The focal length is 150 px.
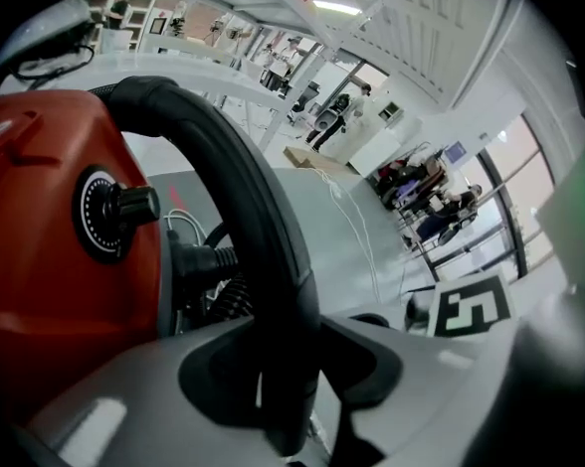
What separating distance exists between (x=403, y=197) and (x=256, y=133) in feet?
9.424

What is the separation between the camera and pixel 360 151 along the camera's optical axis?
277.8cm

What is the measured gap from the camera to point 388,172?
2703mm

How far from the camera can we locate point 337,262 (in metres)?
0.776

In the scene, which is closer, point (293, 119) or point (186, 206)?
point (186, 206)

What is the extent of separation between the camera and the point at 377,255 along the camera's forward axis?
1166 mm

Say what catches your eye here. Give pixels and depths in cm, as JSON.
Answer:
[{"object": "black curved handle tube", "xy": [254, 216], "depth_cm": 5.8}]

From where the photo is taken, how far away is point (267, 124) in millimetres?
2260

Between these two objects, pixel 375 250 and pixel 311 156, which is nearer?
pixel 375 250

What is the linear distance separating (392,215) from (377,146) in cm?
141.7

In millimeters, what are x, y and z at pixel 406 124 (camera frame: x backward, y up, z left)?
(-2216, 2188, -2267)

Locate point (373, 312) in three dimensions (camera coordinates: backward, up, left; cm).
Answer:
(-14.4, -8.8, -9.2)

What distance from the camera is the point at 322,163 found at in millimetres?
2031

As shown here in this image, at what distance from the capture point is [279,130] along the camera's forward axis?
2434 millimetres

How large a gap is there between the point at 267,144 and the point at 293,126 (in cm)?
327.8

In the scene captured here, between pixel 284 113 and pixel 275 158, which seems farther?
pixel 275 158

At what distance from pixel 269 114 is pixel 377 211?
9.457 feet

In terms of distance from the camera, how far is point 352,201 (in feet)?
4.927
